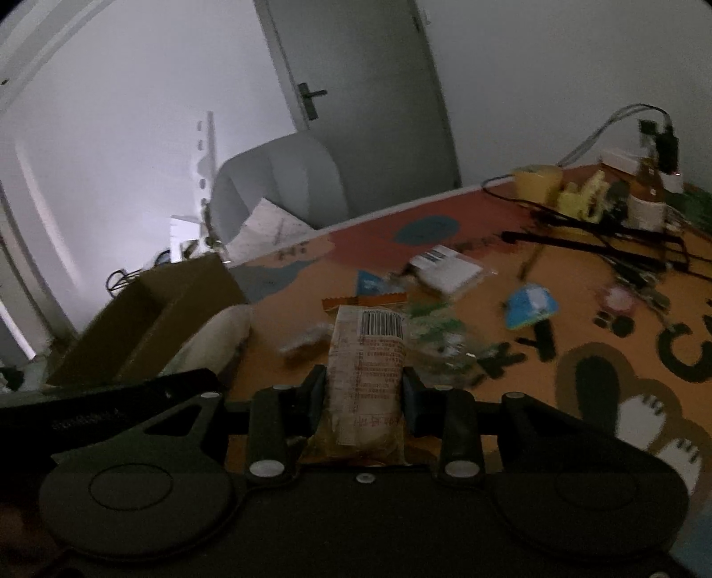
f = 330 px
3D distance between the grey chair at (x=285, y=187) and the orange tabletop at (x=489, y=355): 38.9 inches
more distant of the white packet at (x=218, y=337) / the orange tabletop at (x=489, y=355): the orange tabletop
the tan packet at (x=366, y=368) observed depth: 5.1 inches
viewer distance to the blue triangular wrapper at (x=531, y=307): 9.3 inches
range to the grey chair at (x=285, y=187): 42.0 inches
